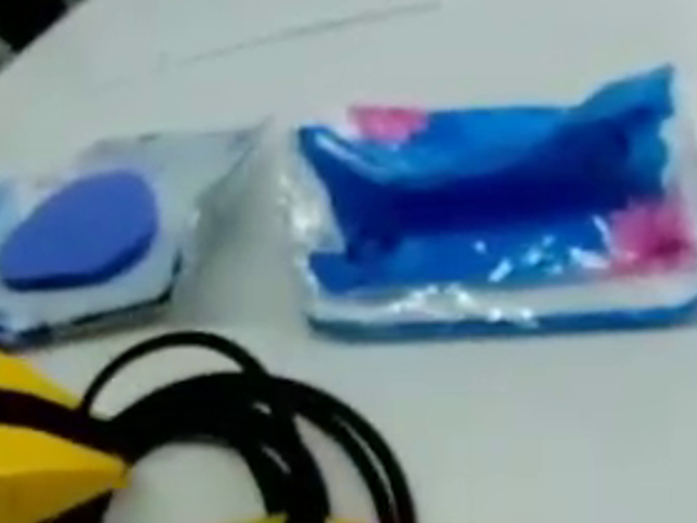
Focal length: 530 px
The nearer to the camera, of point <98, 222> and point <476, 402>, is point <476, 402>.
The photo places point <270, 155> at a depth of 24.6 cm.
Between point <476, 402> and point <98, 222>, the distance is 19.0 cm.
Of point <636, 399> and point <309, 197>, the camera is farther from point <309, 197>.
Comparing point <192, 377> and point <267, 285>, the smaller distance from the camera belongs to point <192, 377>.
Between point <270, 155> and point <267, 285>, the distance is 8.3 cm.
